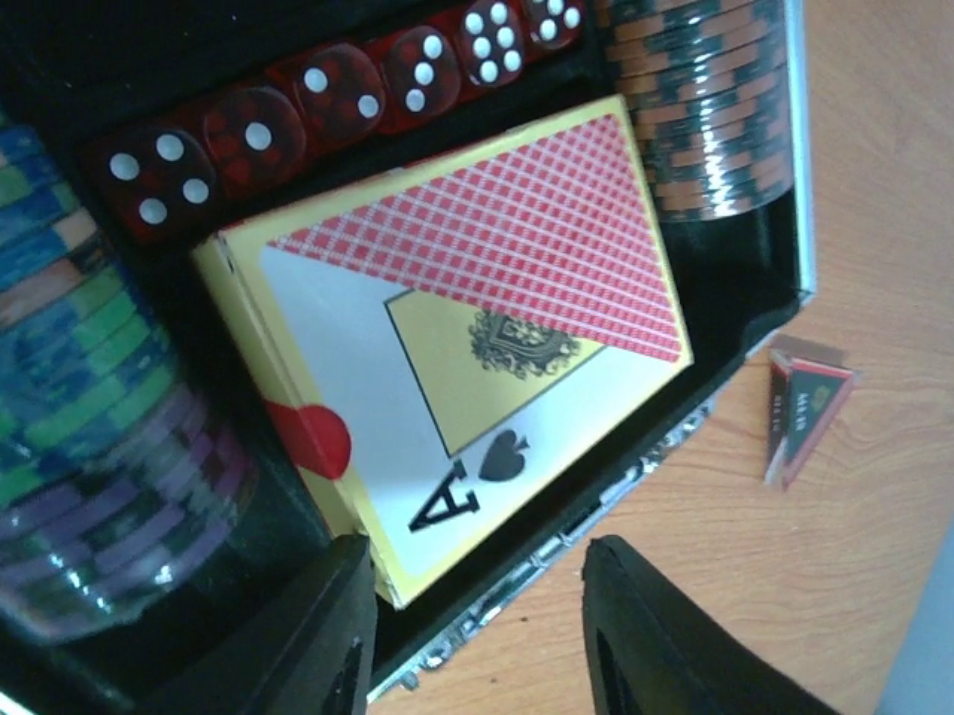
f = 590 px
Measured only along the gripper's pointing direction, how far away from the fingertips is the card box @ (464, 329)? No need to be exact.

0.03 m from the fingertips.

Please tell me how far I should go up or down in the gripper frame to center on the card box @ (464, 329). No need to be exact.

Go 0.03 m up.

